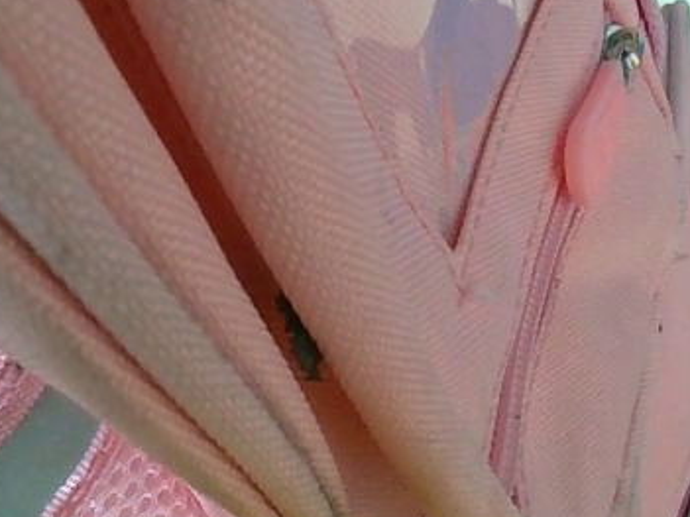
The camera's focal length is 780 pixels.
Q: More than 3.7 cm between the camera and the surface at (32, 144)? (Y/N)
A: Y
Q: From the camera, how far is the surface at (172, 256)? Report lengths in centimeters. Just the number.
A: 6.9
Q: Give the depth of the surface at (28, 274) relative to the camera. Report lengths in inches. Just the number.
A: 2.5
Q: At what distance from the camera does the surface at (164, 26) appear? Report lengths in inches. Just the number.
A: 2.7
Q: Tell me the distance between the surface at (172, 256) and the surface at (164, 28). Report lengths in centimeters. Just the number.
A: 2.1
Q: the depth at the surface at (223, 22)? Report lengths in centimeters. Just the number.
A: 7.1
